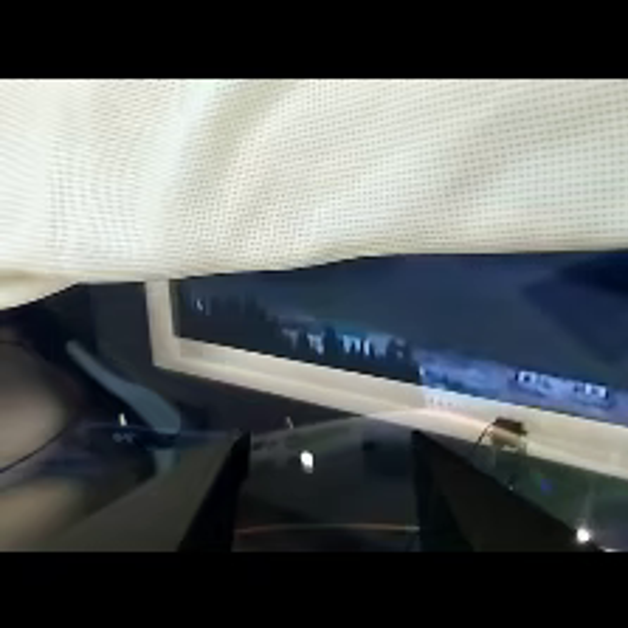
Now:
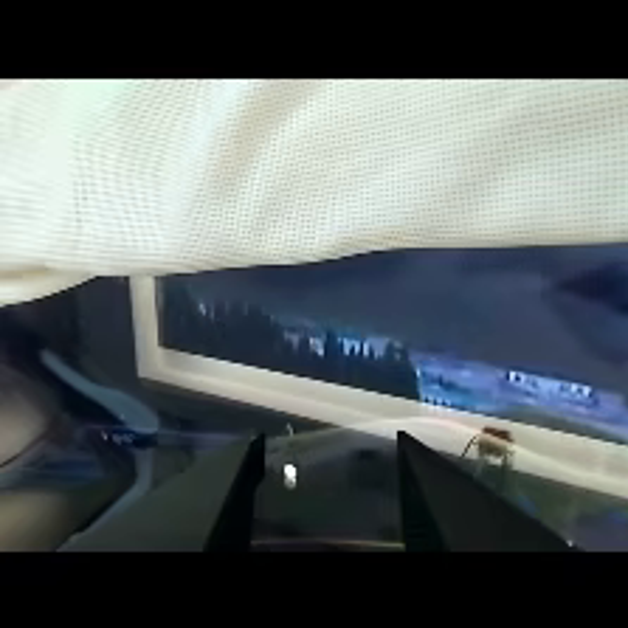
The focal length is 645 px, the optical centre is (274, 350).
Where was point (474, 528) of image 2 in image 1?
on the gripper
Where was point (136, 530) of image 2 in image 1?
on the gripper
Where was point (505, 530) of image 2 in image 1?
on the gripper
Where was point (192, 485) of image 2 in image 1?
on the gripper
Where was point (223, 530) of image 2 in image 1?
on the gripper
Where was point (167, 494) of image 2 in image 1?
on the gripper
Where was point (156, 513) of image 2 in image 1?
on the gripper
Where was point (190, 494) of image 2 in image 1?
on the gripper
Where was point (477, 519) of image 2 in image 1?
on the gripper
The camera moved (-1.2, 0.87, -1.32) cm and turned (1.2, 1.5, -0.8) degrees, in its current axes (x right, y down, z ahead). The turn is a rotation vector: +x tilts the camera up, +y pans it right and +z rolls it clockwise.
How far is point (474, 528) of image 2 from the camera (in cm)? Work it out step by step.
In image 1: it moves with the camera, so can't triangulate
Depth ≈ 11.1 cm
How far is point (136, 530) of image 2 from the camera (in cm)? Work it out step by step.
In image 1: it moves with the camera, so can't triangulate
Depth ≈ 10.9 cm
